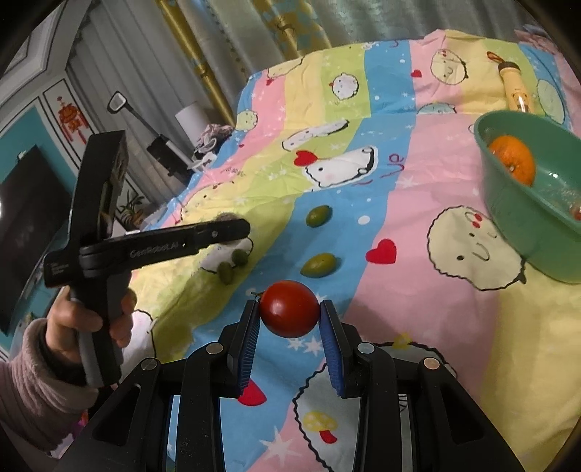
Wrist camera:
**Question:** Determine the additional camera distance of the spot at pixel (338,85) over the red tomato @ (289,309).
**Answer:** ~353mm

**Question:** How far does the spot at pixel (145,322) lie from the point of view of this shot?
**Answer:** ~244mm

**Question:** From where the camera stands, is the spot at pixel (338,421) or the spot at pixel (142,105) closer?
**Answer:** the spot at pixel (338,421)

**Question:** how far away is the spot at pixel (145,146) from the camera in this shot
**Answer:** ~1497mm

